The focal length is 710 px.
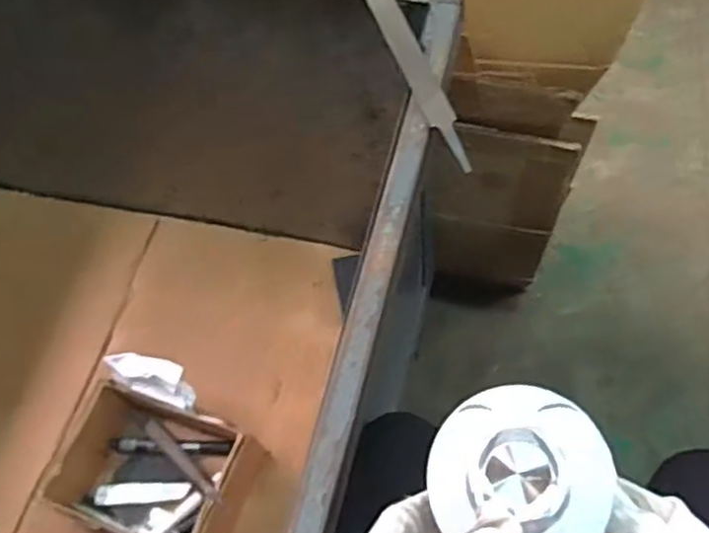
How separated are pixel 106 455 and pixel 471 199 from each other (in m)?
0.547

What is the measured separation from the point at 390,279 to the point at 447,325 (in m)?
0.721

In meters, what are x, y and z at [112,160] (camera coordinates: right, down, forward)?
(-0.327, -0.145, 0.993)

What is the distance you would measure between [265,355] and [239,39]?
454 mm

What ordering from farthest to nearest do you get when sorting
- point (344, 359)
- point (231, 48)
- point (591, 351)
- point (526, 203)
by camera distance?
point (591, 351)
point (526, 203)
point (231, 48)
point (344, 359)

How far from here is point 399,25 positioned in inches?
22.12

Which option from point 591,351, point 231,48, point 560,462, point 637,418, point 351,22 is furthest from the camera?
point 591,351

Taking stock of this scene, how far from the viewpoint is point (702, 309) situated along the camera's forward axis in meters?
1.149

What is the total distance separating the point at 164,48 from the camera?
0.731 m

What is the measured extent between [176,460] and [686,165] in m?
1.016

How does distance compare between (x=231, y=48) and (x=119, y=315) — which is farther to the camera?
(x=119, y=315)

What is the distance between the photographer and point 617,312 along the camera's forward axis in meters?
1.200

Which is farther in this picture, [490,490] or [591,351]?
[591,351]

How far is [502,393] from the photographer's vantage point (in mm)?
303

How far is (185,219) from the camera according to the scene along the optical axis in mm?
1048

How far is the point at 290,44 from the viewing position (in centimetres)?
68.1

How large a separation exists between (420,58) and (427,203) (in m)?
0.269

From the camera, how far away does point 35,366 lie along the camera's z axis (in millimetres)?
968

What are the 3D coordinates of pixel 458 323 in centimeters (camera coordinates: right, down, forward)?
(17.4, 9.4, 118.2)

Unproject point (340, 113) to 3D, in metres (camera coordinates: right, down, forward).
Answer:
(-0.014, -0.167, 0.775)

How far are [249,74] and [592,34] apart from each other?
1.430 ft

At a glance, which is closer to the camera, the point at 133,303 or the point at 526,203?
the point at 526,203

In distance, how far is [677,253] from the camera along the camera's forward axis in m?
1.177
